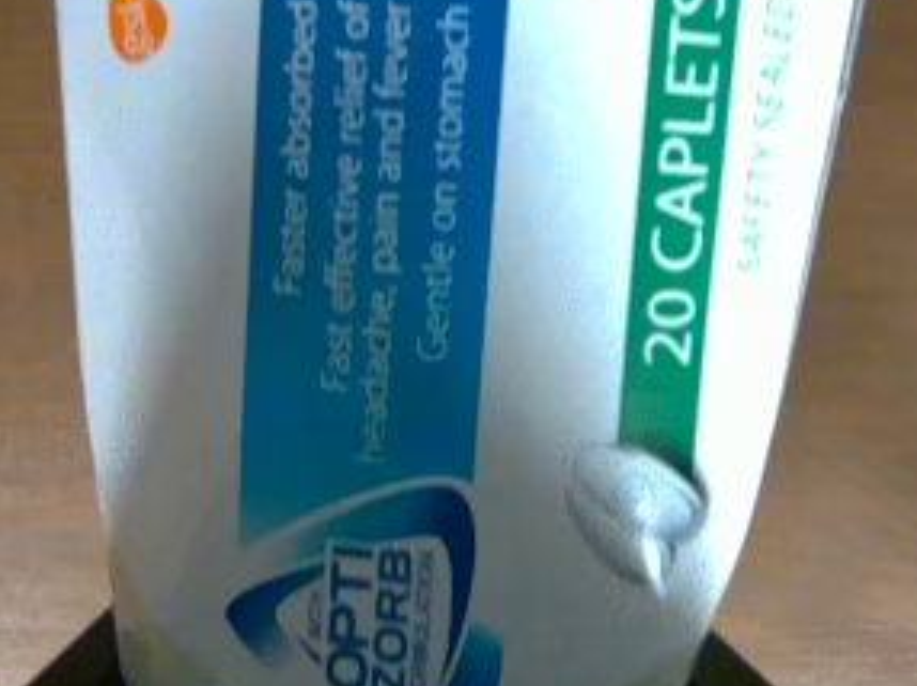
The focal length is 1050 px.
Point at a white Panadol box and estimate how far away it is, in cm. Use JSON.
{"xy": [453, 133], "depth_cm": 6.5}
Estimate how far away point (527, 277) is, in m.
0.066
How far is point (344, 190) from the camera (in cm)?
6.5
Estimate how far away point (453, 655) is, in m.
0.069
